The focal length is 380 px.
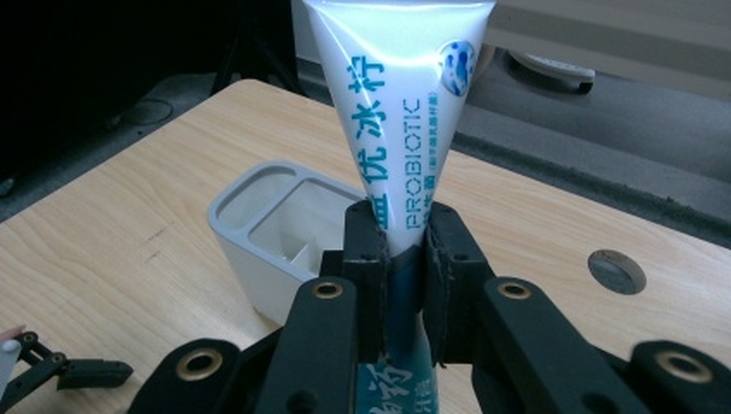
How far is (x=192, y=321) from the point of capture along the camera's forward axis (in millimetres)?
314

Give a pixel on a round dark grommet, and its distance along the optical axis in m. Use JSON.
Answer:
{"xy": [618, 269], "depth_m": 0.358}

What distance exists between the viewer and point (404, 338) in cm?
9.6

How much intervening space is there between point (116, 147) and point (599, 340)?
165.4 cm

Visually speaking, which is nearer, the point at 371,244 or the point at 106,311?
the point at 371,244

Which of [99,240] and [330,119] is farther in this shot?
[330,119]

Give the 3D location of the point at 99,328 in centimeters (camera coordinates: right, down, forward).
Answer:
(-22.0, 10.0, 30.9)

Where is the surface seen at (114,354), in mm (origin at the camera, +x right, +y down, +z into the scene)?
(-198, 116, 294)

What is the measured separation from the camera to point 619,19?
1.050 m

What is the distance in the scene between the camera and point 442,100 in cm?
7.5

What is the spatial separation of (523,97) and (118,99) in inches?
65.33

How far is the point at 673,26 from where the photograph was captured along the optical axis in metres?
1.004

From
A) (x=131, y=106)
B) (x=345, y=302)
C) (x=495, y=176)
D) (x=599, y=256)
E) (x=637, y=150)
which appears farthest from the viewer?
(x=131, y=106)

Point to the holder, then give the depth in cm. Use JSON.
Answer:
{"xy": [268, 228], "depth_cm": 25.5}

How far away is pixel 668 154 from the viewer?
137.4 centimetres

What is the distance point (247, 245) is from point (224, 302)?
0.406ft

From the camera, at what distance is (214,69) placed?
5.413 feet

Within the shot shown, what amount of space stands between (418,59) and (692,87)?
1.398 metres

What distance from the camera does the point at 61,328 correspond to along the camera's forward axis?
30.9 centimetres
